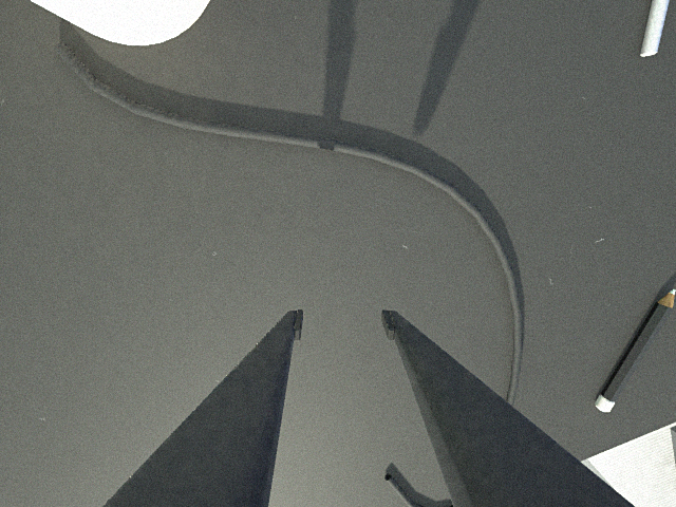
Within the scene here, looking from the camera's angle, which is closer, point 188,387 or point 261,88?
point 261,88

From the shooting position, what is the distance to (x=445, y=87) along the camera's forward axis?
142mm

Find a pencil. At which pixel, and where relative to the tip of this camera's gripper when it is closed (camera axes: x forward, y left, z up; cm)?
(636, 352), offset (5.5, -18.1, -3.4)

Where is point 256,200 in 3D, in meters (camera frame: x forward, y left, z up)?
(0.151, 0.039, 0.026)

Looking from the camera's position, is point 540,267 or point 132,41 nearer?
point 132,41

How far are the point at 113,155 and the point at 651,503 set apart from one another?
113.30 inches

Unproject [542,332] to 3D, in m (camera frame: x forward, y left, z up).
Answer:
(0.189, -0.123, -0.047)

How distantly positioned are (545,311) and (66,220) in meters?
0.26

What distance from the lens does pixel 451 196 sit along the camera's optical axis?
15.8cm

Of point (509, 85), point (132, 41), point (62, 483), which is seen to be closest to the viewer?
point (132, 41)

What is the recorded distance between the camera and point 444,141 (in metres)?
0.15

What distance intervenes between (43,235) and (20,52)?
0.08 meters

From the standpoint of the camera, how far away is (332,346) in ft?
0.59

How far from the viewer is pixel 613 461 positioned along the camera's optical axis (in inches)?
64.38

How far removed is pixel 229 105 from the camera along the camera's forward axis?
5.41 inches

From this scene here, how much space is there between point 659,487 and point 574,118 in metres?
2.67

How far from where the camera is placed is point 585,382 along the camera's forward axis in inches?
8.04

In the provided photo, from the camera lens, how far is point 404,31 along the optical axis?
13.4cm
